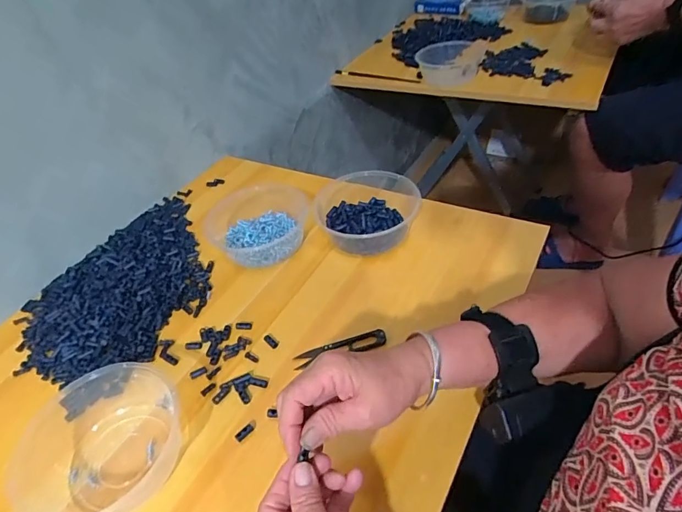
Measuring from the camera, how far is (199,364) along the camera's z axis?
473 millimetres

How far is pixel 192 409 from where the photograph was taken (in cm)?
43.4

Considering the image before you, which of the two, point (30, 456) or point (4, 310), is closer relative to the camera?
point (30, 456)

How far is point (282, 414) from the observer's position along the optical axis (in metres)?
0.300

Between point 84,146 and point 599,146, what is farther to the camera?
point 599,146

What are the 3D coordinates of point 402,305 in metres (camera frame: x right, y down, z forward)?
(0.071, 0.057, 0.495)

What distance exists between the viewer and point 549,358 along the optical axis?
13.69 inches

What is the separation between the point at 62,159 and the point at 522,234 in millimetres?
599

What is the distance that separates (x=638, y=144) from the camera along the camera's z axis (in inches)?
30.15

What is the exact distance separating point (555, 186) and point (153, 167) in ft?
3.394

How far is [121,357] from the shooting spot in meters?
0.486

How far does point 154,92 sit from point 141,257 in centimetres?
24.8

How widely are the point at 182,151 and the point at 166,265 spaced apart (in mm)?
229

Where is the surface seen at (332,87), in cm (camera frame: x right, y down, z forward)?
(-1.9, -38.0, 97.4)

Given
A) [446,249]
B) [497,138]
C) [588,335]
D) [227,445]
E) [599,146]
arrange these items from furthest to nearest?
1. [497,138]
2. [599,146]
3. [446,249]
4. [227,445]
5. [588,335]

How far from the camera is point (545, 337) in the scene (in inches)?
13.55

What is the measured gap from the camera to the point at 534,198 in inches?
48.54

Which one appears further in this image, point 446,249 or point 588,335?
point 446,249

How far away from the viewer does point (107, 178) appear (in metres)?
0.614

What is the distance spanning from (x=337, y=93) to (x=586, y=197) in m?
0.584

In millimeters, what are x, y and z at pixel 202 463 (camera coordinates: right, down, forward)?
(-128, 191, 398)

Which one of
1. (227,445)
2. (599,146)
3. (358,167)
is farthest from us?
(358,167)

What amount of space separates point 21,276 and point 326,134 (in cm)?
67.3
